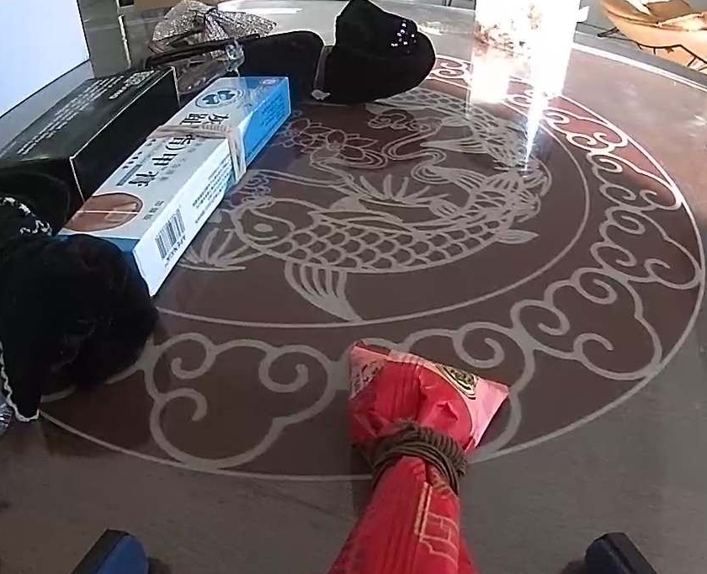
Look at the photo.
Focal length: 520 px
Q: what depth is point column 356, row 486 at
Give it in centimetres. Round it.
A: 12 cm
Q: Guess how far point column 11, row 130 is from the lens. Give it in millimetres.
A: 314 mm
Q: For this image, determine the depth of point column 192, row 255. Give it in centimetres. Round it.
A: 19 cm
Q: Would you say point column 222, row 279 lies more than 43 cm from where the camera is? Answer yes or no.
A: no
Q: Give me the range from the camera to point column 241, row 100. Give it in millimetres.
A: 231 mm
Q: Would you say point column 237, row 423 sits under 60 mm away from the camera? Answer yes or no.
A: no
